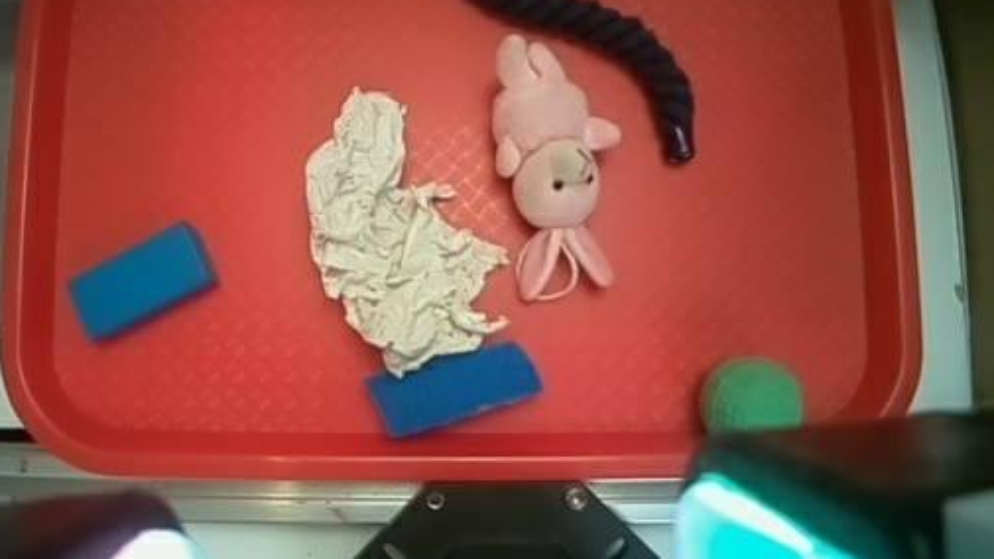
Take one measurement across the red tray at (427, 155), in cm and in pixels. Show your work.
Actual size ≈ 41.9 cm
Edge pixels: (12, 155), (904, 155)
Size in the image = 904 - 12 = 892 px
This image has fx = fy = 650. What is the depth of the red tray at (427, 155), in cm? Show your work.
Distance from the camera = focal length × actual size / size in the image = 650 × 41.9 / 892 = 30.5 cm
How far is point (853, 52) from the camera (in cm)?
31.2
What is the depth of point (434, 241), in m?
0.287
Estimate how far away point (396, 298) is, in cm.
28.2
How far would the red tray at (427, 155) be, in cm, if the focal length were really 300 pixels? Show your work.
Distance from the camera = focal length × actual size / size in the image = 300 × 41.9 / 892 = 14.1 cm
